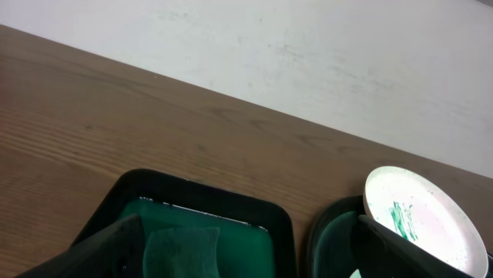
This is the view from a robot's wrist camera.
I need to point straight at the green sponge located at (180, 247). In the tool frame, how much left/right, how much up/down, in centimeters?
It's 6.0 cm to the left and 11.1 cm down in the gripper's frame.

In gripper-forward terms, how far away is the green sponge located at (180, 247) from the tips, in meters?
Close to 0.085 m.

